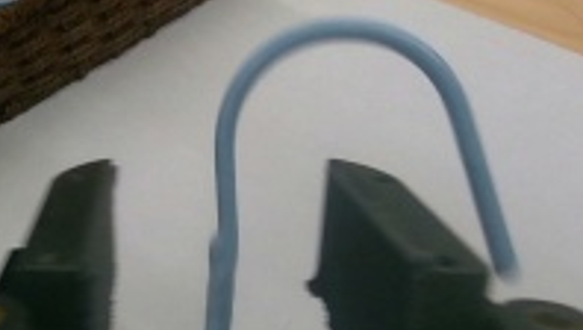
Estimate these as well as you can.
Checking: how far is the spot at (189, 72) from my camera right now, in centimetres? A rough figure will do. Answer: 35 cm.
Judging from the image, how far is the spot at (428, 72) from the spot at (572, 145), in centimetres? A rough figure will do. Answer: 7 cm.
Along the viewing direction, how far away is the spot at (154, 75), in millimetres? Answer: 343 mm.
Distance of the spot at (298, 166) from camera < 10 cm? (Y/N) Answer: N.
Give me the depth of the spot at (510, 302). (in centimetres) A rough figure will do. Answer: 8 cm.
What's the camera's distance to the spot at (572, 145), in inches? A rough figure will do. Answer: 13 in.
